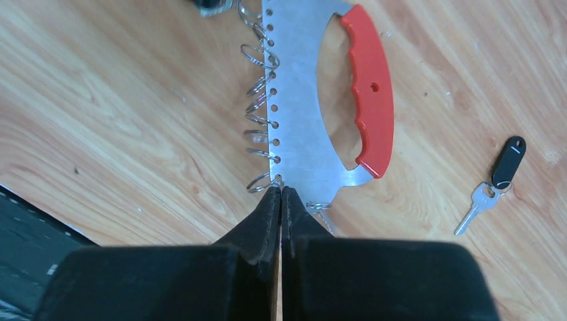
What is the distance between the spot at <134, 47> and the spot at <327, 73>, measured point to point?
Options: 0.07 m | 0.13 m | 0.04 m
0.13 m
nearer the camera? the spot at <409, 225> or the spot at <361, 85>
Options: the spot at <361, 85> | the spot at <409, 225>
the spot at <361, 85>
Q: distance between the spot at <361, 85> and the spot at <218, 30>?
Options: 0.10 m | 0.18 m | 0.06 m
0.10 m
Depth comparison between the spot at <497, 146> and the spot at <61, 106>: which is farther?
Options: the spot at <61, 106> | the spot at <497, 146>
the spot at <497, 146>
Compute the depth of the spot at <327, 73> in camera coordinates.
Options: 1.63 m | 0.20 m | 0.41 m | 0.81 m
0.20 m
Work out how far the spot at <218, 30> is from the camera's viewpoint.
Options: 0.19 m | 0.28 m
0.19 m
